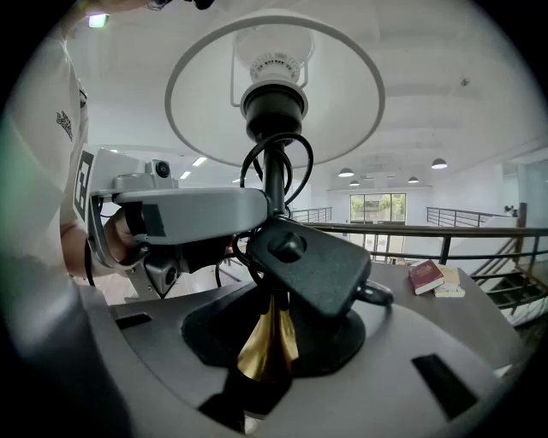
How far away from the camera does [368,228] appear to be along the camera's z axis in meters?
0.929

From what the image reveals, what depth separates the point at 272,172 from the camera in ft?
0.353
